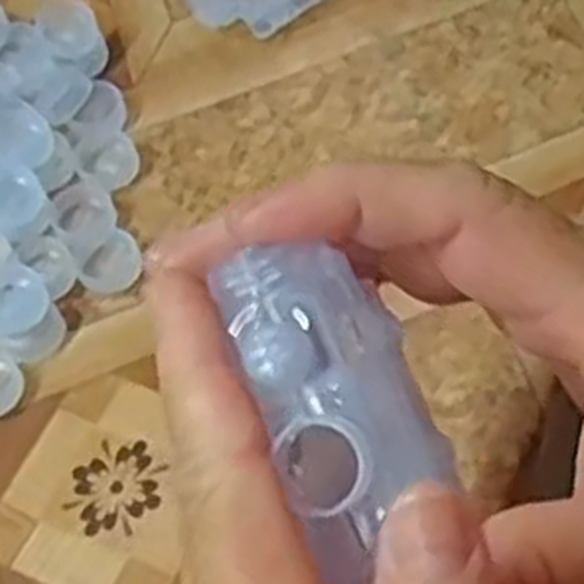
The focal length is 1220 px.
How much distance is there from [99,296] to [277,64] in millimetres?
112

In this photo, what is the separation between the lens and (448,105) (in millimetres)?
418

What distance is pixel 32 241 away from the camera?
0.399 metres

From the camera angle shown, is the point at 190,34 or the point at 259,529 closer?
the point at 259,529

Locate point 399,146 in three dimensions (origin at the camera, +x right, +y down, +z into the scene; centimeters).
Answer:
(3.6, -4.8, 40.9)

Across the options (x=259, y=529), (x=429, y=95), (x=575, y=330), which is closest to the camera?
(x=259, y=529)

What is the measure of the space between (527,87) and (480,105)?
0.019 meters

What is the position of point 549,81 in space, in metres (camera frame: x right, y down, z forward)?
(0.089, -0.073, 0.419)

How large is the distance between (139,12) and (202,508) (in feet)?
0.960

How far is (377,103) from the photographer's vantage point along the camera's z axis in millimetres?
423

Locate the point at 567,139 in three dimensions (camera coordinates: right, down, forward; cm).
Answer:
(8.9, -5.0, 39.3)

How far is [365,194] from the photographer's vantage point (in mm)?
226

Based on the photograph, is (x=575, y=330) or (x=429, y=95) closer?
(x=575, y=330)

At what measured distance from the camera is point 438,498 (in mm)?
195

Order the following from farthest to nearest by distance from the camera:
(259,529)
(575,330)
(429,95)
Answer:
1. (429,95)
2. (575,330)
3. (259,529)

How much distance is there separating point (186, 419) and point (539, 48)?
0.850ft

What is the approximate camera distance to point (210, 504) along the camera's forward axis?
20.8cm

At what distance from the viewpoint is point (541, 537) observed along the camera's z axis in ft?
0.734

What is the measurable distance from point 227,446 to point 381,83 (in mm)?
241

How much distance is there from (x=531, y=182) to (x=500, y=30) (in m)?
0.073

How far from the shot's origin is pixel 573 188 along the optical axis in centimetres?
38.7

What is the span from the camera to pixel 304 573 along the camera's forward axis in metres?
0.202

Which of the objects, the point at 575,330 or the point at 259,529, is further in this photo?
the point at 575,330
